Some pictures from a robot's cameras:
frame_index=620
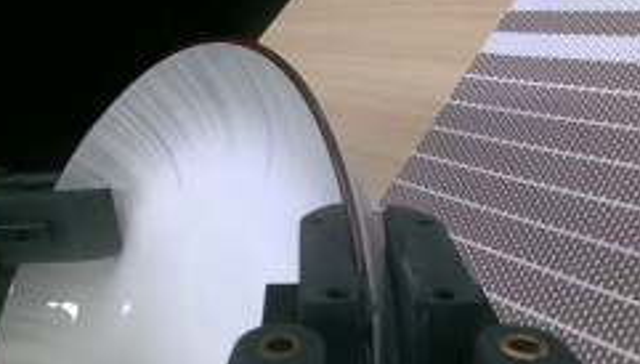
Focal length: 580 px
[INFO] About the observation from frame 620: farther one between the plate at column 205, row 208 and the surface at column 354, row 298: plate at column 205, row 208
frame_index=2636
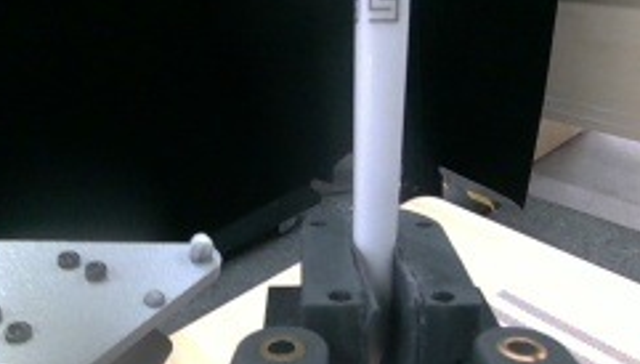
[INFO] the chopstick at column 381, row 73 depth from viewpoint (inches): 3.2
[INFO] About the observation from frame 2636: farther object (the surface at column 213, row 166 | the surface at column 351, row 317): surface at column 213, row 166
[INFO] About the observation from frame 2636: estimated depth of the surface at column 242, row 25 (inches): 54.3
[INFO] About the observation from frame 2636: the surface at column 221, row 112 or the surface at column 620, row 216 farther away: surface at column 620, row 216
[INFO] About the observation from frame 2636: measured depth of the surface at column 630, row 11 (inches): 56.5
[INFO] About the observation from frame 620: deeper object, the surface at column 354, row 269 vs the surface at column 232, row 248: surface at column 232, row 248
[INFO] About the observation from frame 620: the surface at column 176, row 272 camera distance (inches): 7.2
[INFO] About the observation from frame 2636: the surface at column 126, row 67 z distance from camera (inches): 47.4
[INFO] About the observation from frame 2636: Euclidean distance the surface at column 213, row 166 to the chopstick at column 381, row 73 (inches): 55.5
